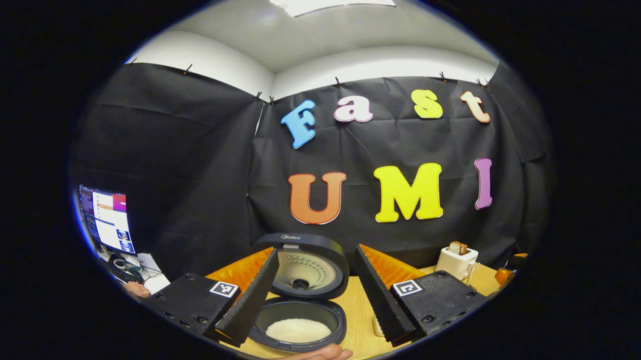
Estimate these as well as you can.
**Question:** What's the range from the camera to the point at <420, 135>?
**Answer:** Maybe 24.8 inches.

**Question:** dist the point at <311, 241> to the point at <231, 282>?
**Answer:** About 7.0 inches, straight-line.

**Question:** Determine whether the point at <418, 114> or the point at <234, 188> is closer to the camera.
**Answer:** Closer: the point at <418, 114>

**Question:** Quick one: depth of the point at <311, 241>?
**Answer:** Close to 9.4 inches.

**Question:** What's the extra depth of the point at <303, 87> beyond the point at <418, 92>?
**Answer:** Just about 24.2 inches.

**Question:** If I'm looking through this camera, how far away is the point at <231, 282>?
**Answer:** Approximately 2.7 inches.

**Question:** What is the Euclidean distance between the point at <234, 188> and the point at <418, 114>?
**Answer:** Somewhere around 42.7 inches.

